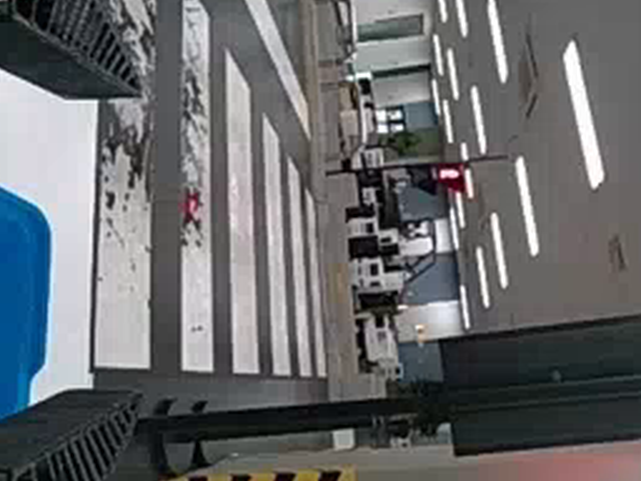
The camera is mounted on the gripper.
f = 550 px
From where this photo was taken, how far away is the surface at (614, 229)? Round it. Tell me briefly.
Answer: About 4.0 meters from the camera.
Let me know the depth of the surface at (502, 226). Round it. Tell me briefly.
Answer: Somewhere near 8.1 meters.
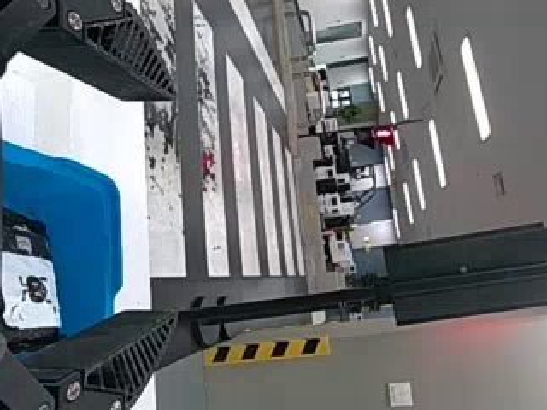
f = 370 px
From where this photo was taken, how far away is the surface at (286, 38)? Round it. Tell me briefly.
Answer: About 7.0 meters from the camera.
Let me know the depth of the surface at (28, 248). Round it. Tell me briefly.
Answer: Somewhere near 0.3 meters.
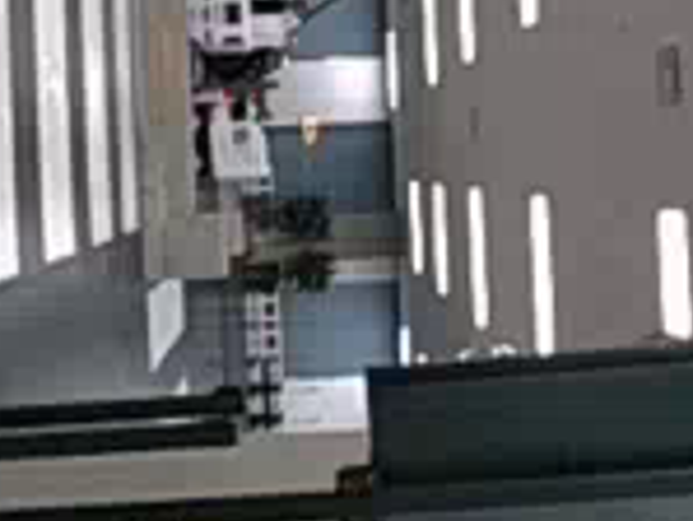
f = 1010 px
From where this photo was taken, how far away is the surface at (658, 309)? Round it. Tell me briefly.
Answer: About 4.6 meters from the camera.
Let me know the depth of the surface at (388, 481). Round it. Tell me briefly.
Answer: Somewhere near 1.7 meters.
